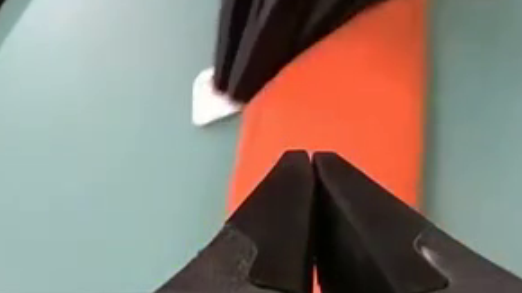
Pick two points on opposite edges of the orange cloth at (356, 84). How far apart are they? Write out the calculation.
True span ~ 6.3 cm
Edges: (277, 78), (427, 90)
Apparent span = sqrt((427 - 277)**2 + (90 - 78)**2) = 150 px
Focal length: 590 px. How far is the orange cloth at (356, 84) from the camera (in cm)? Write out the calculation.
Distance = focal length * true span / apparent span = 590 * 6.3 / 150 = 24.8 cm
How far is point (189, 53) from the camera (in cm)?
34.2
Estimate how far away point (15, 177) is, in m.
0.34
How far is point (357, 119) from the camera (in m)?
0.23
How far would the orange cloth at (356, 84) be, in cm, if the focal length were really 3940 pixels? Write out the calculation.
Distance = focal length * true span / apparent span = 3940 * 6.3 / 150 = 165.5 cm
